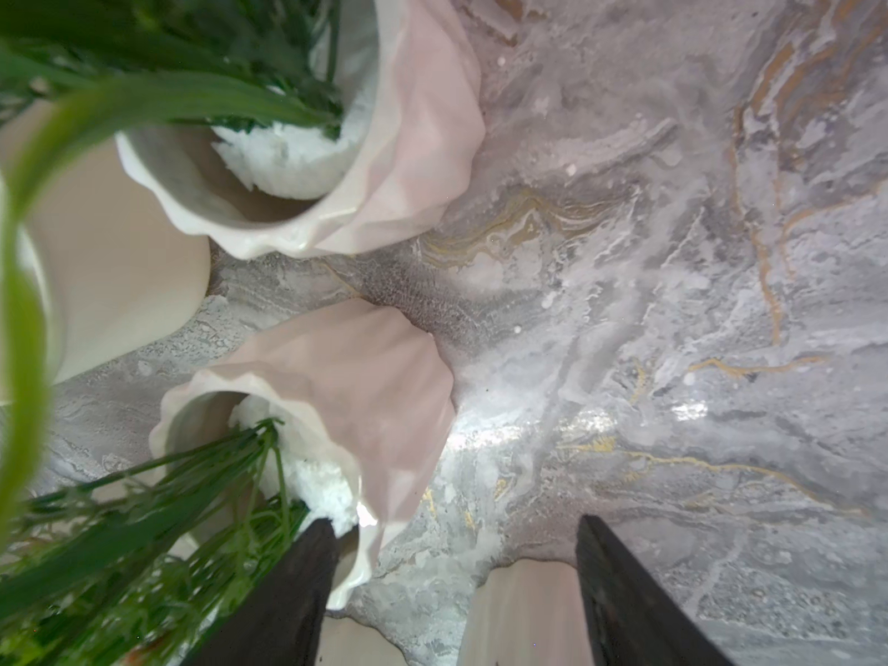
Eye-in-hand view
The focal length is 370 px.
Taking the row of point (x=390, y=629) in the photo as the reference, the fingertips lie above it.
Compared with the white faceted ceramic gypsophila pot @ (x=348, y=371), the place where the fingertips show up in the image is lower.
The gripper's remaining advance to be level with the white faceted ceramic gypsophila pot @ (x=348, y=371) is 4.1 cm.
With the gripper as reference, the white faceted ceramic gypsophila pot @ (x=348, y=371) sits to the left.
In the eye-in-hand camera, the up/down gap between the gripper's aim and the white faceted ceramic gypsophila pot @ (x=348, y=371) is 2.1 cm up.
